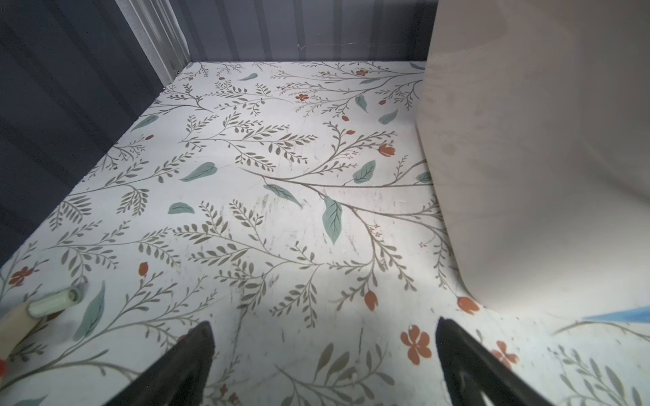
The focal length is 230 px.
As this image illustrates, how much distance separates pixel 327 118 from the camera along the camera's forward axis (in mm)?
250

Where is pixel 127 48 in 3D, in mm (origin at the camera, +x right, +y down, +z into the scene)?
(-273, -199, 314)

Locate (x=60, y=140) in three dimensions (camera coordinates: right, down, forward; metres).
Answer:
(-0.281, -0.062, 0.241)

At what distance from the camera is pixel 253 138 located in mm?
234

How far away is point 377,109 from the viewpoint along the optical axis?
0.256 metres

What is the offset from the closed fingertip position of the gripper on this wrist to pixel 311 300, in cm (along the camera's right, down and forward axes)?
(-0.8, 0.6, 4.7)

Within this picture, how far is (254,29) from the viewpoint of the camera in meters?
0.351

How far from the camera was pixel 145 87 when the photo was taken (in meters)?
0.345

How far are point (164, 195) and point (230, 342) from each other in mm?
133

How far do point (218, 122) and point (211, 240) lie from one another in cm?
14.3

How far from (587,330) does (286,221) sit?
18.9 cm

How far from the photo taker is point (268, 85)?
296mm

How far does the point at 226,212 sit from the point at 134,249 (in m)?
0.068

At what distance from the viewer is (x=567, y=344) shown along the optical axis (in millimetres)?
123

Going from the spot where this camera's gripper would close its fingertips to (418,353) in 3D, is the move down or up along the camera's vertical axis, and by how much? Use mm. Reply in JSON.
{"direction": "down", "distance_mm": 25}

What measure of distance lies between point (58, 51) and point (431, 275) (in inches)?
16.01

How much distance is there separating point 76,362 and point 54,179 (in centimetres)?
20.8

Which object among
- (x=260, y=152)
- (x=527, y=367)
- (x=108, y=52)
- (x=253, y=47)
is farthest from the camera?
(x=253, y=47)

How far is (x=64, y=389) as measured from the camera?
12.0 cm

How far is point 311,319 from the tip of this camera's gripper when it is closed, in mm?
44

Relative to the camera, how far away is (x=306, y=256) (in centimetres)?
15.8

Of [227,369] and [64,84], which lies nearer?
[227,369]

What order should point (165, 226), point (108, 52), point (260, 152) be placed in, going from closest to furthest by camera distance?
point (165, 226), point (260, 152), point (108, 52)

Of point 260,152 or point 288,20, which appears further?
point 288,20

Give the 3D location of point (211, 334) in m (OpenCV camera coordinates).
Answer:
(-0.047, 0.051, 0.094)

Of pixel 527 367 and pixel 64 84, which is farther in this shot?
pixel 64 84

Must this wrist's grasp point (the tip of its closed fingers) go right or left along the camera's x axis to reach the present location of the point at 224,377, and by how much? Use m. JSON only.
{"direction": "left", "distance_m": 0.053}
